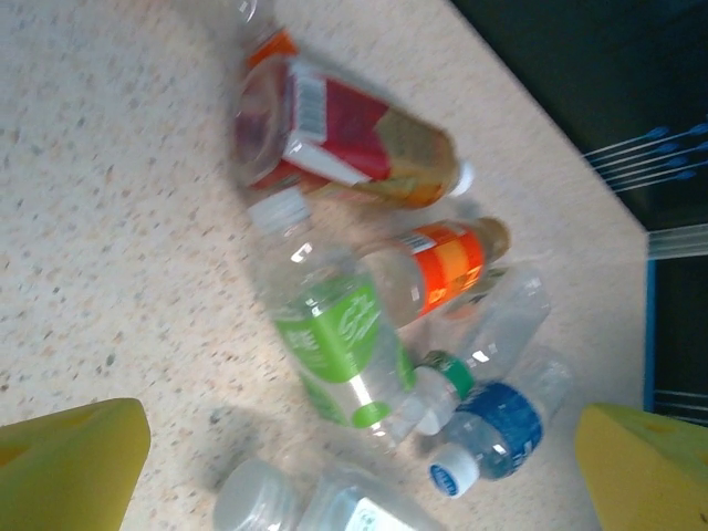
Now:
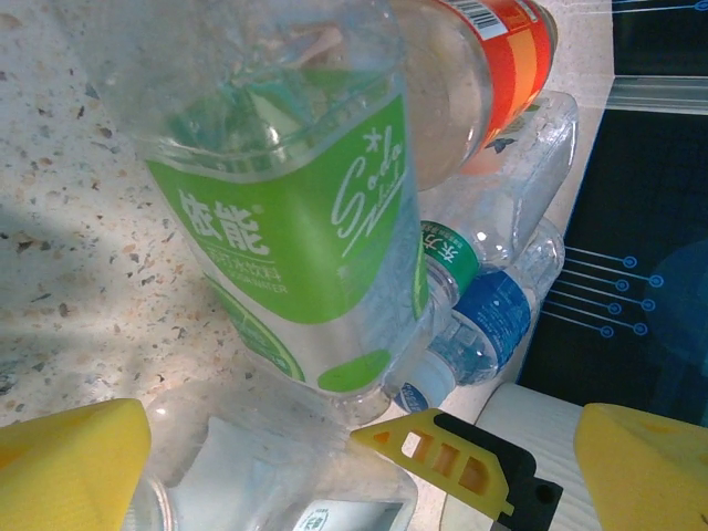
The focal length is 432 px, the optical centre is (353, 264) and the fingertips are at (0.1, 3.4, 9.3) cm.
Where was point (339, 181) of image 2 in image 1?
[340, 317]
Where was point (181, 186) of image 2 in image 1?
[286, 326]
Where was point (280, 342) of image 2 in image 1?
[330, 399]
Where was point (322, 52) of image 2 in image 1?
[330, 273]
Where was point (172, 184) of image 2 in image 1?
[284, 328]
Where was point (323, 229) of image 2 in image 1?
[336, 336]
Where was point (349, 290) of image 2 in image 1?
[354, 365]
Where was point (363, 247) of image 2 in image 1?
[358, 345]
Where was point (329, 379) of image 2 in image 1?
[356, 419]
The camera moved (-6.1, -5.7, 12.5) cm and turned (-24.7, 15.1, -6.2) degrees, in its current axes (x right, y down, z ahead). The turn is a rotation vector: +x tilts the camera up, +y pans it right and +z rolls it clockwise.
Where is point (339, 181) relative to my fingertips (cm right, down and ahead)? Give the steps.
Match in image 1: (340, 317)
Lens distortion: small
Corrected for the turn = (340, 317) rotated by (24.7, -15.1, 6.2) degrees = (222, 115)
Disparity in x = 222 - 339 = -117 px
Pixels from centre = 222 - 353 = -131 px
Depth = (focal length * move right - pixels from centre * move ahead) / disparity = (432 * (-6.1) - (-131) * 12.5) / (-117) = (-2635.2 - (-1637.5)) / (-117) = -997.7 / (-117) = 8.5 cm
Right of the camera = (x - centre x) * depth / focal length = (339 - 353) * 8.5 / 432 = -0.3 cm
Down from the camera = (y - centre y) * depth / focal length = (181 - 264) * 8.5 / 432 = -1.6 cm
From the fingertips = (right, down, depth) - fingertips = (-0.3, -1.6, 8.5) - (0.1, 3.4, 9.3) = (-0.4, -5.0, -0.8) cm
Between the fingers? no
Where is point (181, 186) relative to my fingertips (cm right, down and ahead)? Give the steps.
Match in image 1: (286, 326)
Lens distortion: small
Corrected for the turn = (286, 326) rotated by (24.7, -15.1, 6.2) degrees = (158, 116)
Disparity in y = 116 - 186 = -70 px
Pixels from centre = 116 - 264 = -148 px
Depth = (focal length * move down - pixels from centre * move ahead) / disparity = (432 * (-5.7) - (-148) * 12.5) / (-70) = (-2462.4 - (-1850)) / (-70) = -612.4 / (-70) = 8.7 cm
Right of the camera = (x - centre x) * depth / focal length = (181 - 353) * 8.7 / 432 = -3.5 cm
Down from the camera = (y - centre y) * depth / focal length = (186 - 264) * 8.7 / 432 = -1.6 cm
From the fingertips = (right, down, depth) - fingertips = (-3.5, -1.6, 8.7) - (0.1, 3.4, 9.3) = (-3.6, -5.0, -0.6) cm
Between the fingers? no
